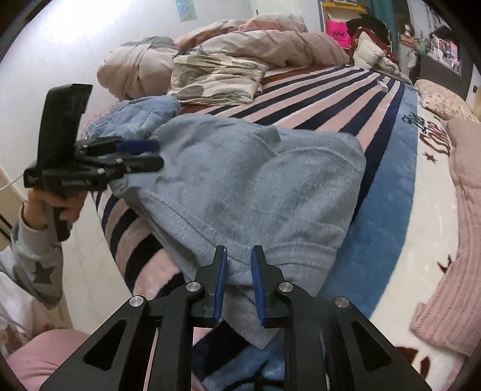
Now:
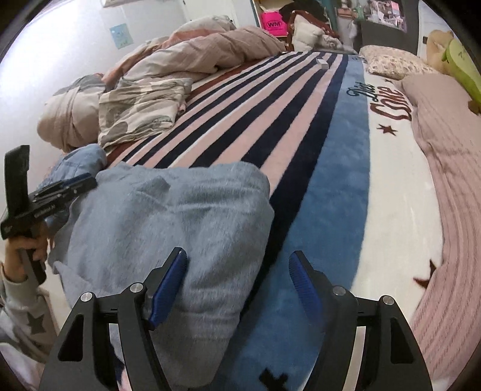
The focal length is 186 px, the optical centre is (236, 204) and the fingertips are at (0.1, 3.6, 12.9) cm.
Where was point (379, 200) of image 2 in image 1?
[419, 203]
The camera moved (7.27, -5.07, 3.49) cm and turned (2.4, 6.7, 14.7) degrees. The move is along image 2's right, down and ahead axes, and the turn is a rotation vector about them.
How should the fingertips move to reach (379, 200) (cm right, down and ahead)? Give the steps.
Match in image 1: (419, 203)
Lens distortion: too large to triangulate
Depth ≈ 14.7 cm
Right of the camera ≈ 14.7 cm
Down from the camera ≈ -0.4 cm
Offset = (right, down, depth) - fingertips = (14.7, -0.4, 14.7) - (0.1, 3.6, 12.9) = (14.6, -4.0, 1.8) cm
If I closed now, would that point be between the fingertips? no
